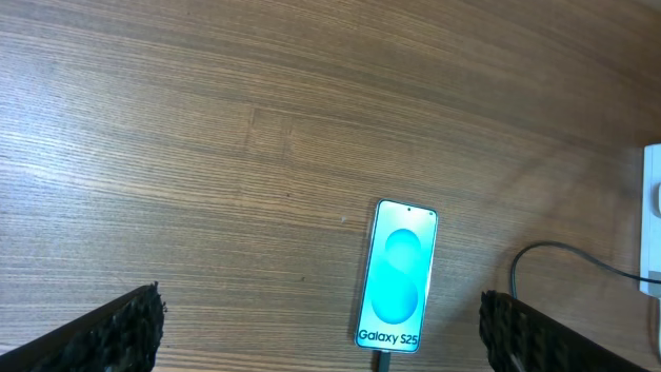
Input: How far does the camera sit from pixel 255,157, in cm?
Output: 32.1 cm
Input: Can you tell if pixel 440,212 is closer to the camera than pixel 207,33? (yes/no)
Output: No
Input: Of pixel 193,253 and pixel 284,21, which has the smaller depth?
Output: Pixel 193,253
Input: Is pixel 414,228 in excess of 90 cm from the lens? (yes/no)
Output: No
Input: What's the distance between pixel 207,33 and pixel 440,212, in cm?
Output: 29.7 cm
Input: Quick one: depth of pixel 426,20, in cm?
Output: 39.3 cm
